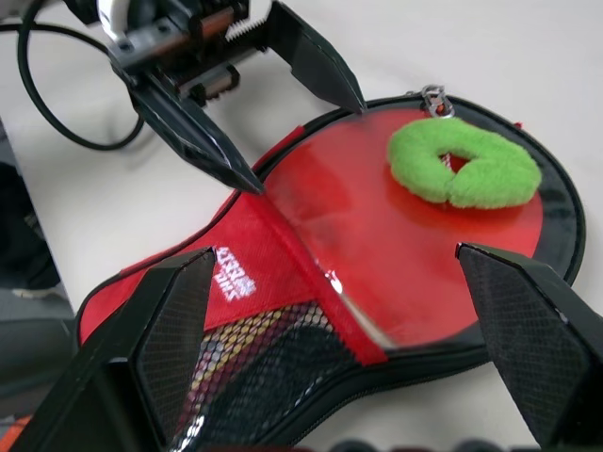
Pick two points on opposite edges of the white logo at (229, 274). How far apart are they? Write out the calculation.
Physical size: about 1.5 cm
Endpoints: (217, 284), (241, 266)
Apparent size = sqrt((241 - 217)^2 + (284 - 266)^2) = 30 px
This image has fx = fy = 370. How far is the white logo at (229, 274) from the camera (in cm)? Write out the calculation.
Distance = focal length * physical size / apparent size = 370 * 1.5 / 30 = 18.5 cm
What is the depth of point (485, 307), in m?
0.091
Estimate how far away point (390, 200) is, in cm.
20.6
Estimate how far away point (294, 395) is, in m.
0.161
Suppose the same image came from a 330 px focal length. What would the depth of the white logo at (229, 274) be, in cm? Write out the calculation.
Distance = focal length * physical size / apparent size = 330 * 1.5 / 30 = 16.5 cm
